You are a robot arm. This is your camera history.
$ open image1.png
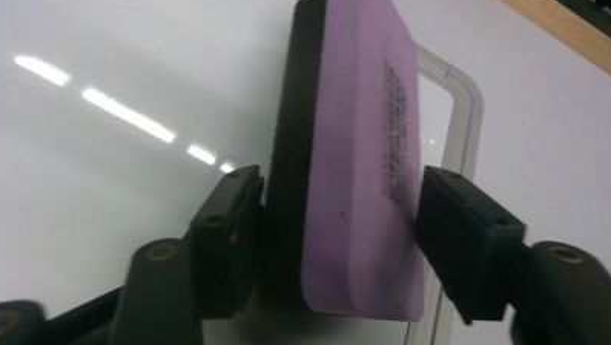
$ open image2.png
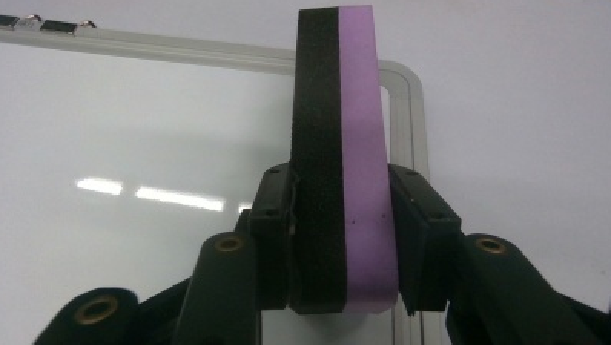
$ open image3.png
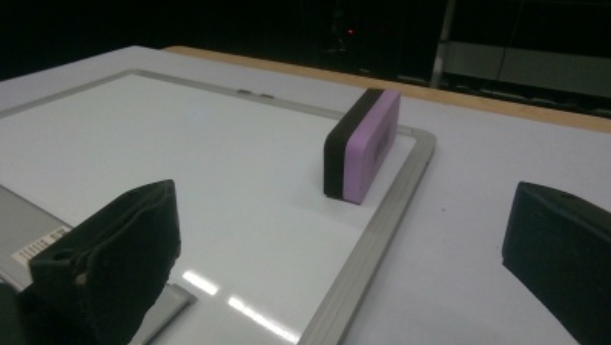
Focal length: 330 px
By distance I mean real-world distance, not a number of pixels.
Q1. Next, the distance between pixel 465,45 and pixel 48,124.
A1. roughly 65.6 inches

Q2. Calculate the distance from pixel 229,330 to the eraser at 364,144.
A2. roughly 5.5 inches

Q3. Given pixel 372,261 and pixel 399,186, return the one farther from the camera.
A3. pixel 399,186

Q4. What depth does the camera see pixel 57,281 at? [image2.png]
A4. roughly 5.0 inches

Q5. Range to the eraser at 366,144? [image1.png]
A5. roughly 3.2 inches

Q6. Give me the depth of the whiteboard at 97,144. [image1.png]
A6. roughly 4.4 inches

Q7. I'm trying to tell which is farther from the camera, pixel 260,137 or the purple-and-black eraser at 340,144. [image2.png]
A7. pixel 260,137

